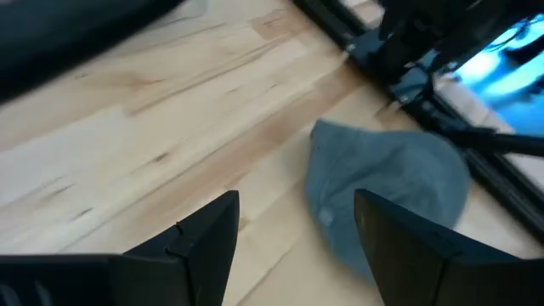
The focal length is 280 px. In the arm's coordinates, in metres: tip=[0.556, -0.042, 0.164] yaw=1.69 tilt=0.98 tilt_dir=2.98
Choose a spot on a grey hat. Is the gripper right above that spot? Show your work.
Grey hat: pixel (405, 165)
Going straight down, the gripper lands at: (216, 271)
Gap right in the picture ~ 0.163 m
Gap up in the picture ~ 0.099 m
Picture right, in the arm's axes = (cos(yaw), sin(yaw)) = (cos(1.69), sin(1.69)) = (-0.119, 0.993)
Picture up, in the arm's axes = (-sin(yaw), cos(yaw)) = (-0.993, -0.119)
Move = gap right * picture right + gap up * picture up = 0.163 * (-0.119, 0.993) + 0.099 * (-0.993, -0.119) = (-0.118, 0.150) m
Target = tip + move = (0.556, -0.042) + (-0.118, 0.150) = (0.438, 0.108) m
Length of the move = sqrt((-0.118)**2 + 0.150**2) = 0.191 m
Lined up (within 0.02 m)? 0.191 >= 0.02, so no
